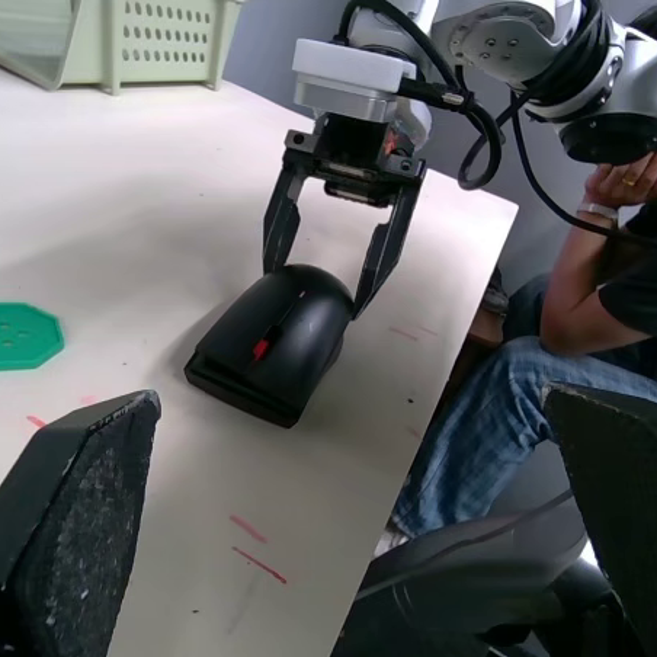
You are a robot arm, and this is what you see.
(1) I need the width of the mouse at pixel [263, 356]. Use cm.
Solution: 5.6 centimeters.
